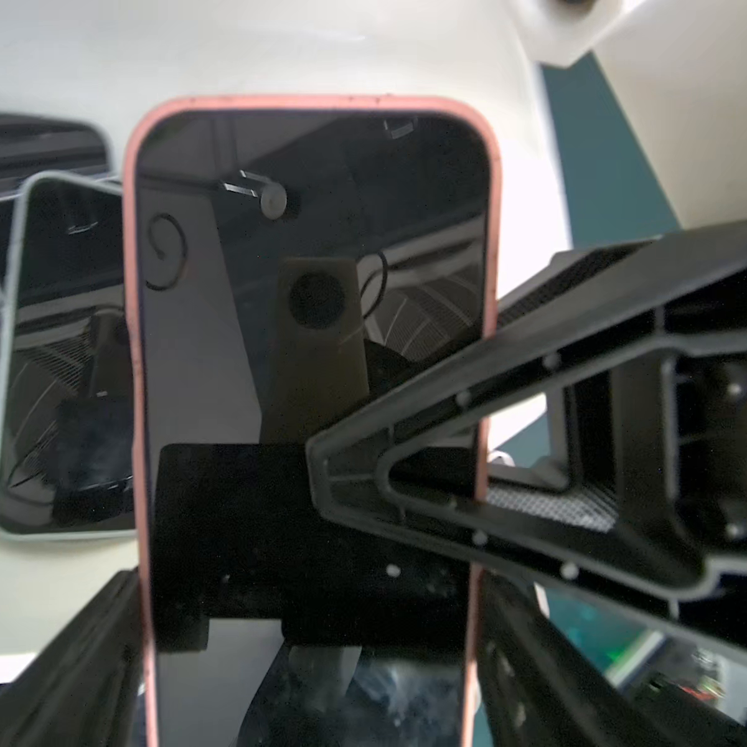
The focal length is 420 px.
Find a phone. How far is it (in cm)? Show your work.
Location: (62, 418)
Edges: (57, 172), (59, 538)
Size in the image = √((59 − 57)² + (538 − 172)²) = 366 px
Actual size ≈ 14.3 cm
Depth = focal length × actual size / size in the image = 420 × 14.3 / 366 = 16.4 cm
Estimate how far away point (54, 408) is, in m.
0.172
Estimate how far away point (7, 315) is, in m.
0.171
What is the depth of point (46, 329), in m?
0.172
